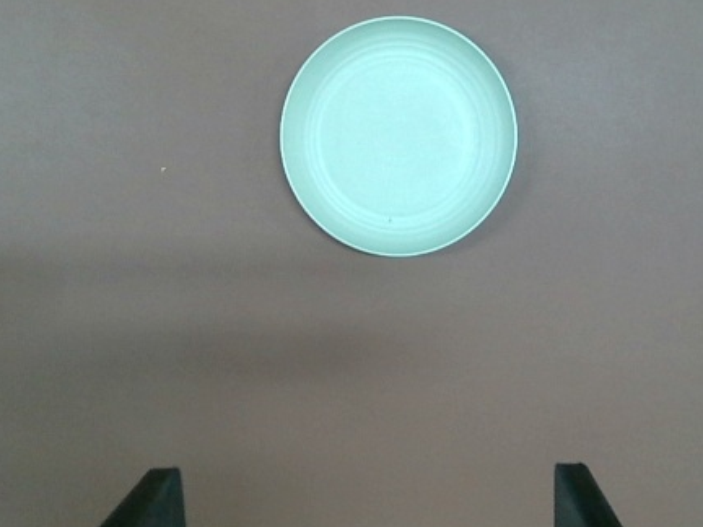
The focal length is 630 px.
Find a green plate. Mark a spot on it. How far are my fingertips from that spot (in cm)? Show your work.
Where the fingertips would meet: pixel (369, 477), depth ≈ 16.4 cm
Green plate: pixel (397, 124), depth ≈ 61.3 cm
Ahead = object depth − fingertip depth = 61.3 − 16.4 = 44.9 cm
Right of the fingertips ≈ -0.2 cm
Down from the fingertips ≈ -18.0 cm
Distance = √(ahead² + right² + down²) = √(44.9² + (-0.2)² + (-18.0)²) = 48.4 cm
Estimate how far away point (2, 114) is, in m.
0.622
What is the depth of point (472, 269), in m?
0.635
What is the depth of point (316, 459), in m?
0.666
